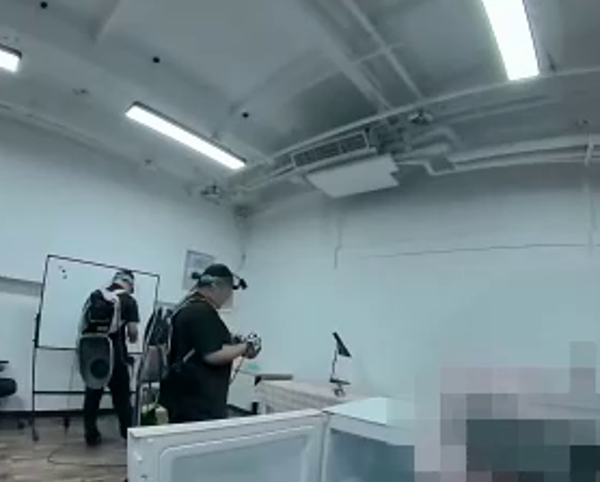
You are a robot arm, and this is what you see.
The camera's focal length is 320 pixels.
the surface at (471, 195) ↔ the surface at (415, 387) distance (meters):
1.97
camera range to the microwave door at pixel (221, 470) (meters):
0.42
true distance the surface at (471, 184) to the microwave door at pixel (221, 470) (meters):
3.38
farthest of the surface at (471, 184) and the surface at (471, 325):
surface at (471, 184)
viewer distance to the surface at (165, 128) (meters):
2.87
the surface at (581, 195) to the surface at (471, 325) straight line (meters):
1.54
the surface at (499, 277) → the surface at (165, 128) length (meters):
3.20
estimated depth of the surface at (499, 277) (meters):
2.59
